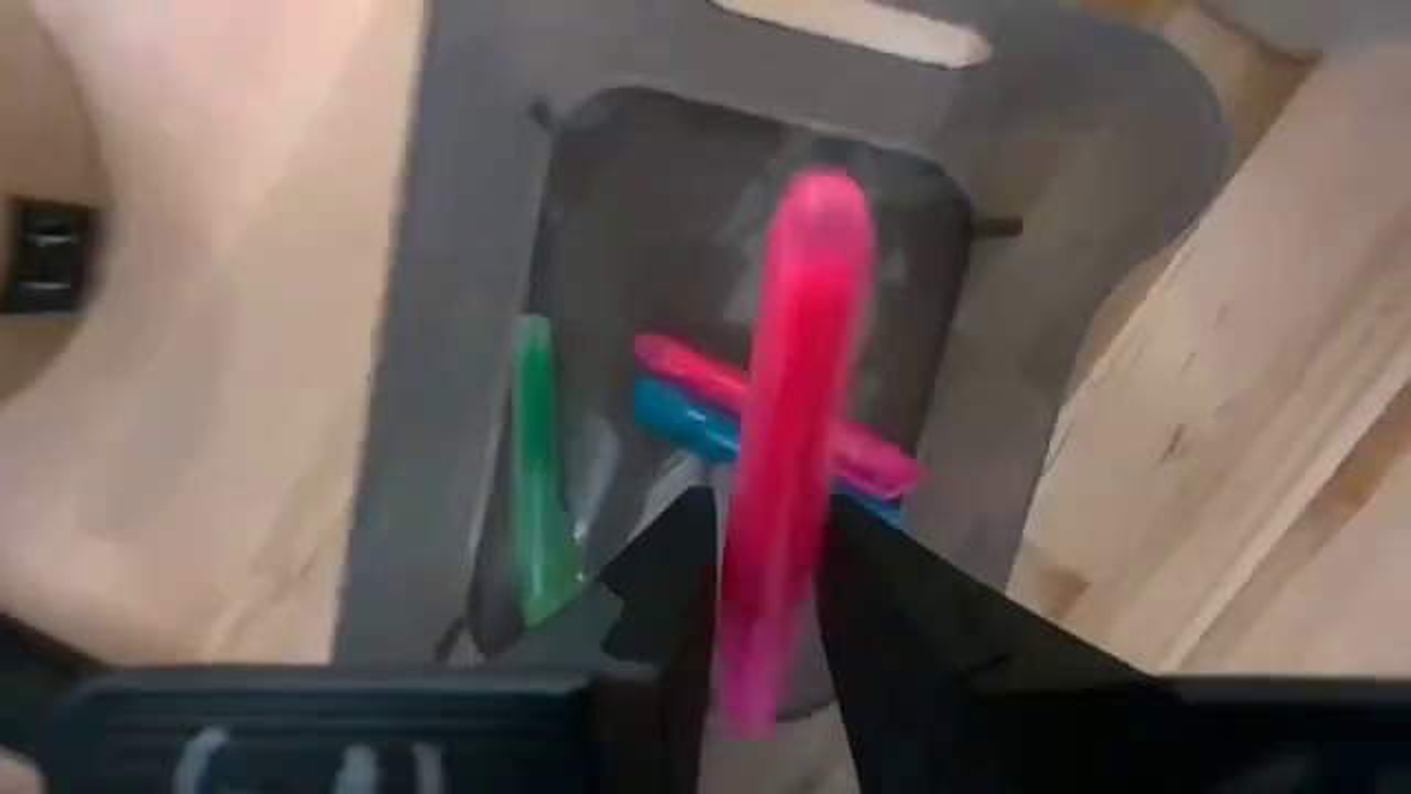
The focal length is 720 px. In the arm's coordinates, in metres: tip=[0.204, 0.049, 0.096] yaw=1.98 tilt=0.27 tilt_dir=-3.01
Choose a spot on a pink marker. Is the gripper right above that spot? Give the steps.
Pink marker: at (799, 378)
Where the gripper would land: (776, 528)
Gap right in the picture ≈ -0.003 m
Gap up in the picture ≈ 0.024 m
Picture right, in the arm's axes = (cos(yaw), sin(yaw)) = (cos(1.98), sin(1.98)) = (-0.398, 0.917)
Picture up, in the arm's axes = (-sin(yaw), cos(yaw)) = (-0.917, -0.398)
Move = gap right × picture right + gap up × picture up = -0.003 × (-0.398, 0.917) + 0.024 × (-0.917, -0.398) = (-0.021, -0.012) m
Target = tip + move = (0.204, 0.049) + (-0.021, -0.012) = (0.183, 0.037) m
Distance to move = √((-0.021)² + (-0.012)²) = 0.024 m
Lined up (within 0.02 m)? 0.024 ≥ 0.02, so no
